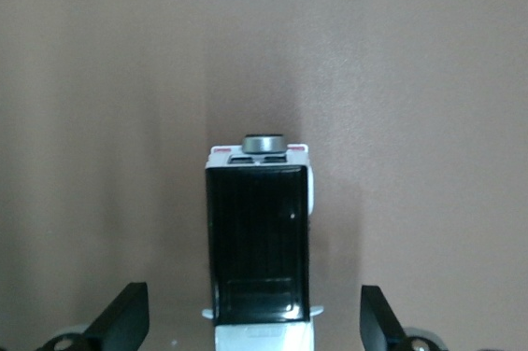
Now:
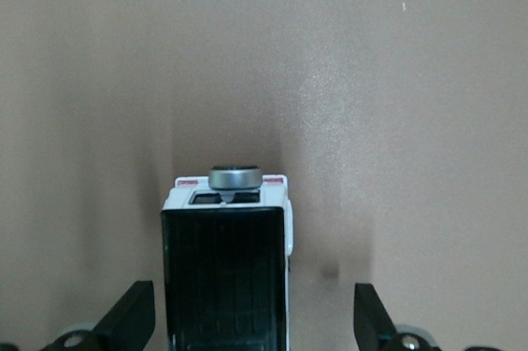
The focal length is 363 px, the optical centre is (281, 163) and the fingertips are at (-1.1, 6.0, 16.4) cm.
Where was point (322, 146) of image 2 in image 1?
[338, 120]
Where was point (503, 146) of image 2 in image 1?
[502, 120]
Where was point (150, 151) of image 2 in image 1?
[187, 125]
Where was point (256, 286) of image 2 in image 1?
[284, 233]
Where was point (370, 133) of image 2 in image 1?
[381, 109]
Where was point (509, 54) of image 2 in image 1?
[509, 37]
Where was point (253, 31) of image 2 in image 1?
[277, 18]
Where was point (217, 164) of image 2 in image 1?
[248, 133]
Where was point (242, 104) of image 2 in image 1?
[267, 83]
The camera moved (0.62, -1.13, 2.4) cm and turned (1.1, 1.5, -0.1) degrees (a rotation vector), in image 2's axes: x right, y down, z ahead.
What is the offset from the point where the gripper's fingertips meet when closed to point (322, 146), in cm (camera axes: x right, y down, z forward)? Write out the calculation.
Match in image 1: (338, 120)
Lens distortion: small
With the camera's turn undone = (338, 120) rotated by (-1.1, -1.5, 0.1) degrees = (328, 127)
Disparity in y = 127 - 146 = -19 px
Pixels from centre = 127 - 163 = -36 px
Depth = (focal length * move down - pixels from centre * move ahead) / disparity = (363 * (-1.13) - (-36) * 2.4) / (-19) = (-410.19 - (-86.4)) / (-19) = -323.79 / (-19) = 17.0 cm
Right of the camera = (x - centre x) * depth / focal length = (322 - 281) * 17.0 / 363 = 1.9 cm
Down from the camera = (y - centre y) * depth / focal length = (146 - 163) * 17.0 / 363 = -0.8 cm
From the fingertips = (right, down, depth) - fingertips = (1.9, -0.8, 17.0) - (-1.1, 6.0, 16.4) = (3.0, -6.8, 0.6) cm
If I closed now, would that point be between the fingertips? no
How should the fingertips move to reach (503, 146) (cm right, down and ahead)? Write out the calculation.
Match in image 1: (502, 120)
Lens distortion: small
With the camera's turn undone = (502, 120) rotated by (-1.1, -1.5, 0.1) degrees = (489, 128)
Disparity in y = 128 - 146 = -18 px
Pixels from centre = 128 - 163 = -35 px
Depth = (focal length * move down - pixels from centre * move ahead) / disparity = (363 * (-1.13) - (-35) * 2.4) / (-18) = (-410.19 - (-84)) / (-18) = -326.19 / (-18) = 18.1 cm
Right of the camera = (x - centre x) * depth / focal length = (503 - 281) * 18.1 / 363 = 11.1 cm
Down from the camera = (y - centre y) * depth / focal length = (146 - 163) * 18.1 / 363 = -0.8 cm
From the fingertips = (right, down, depth) - fingertips = (11.1, -0.8, 18.1) - (-1.1, 6.0, 16.4) = (12.2, -6.8, 1.7) cm
If I closed now, would that point be between the fingertips? no
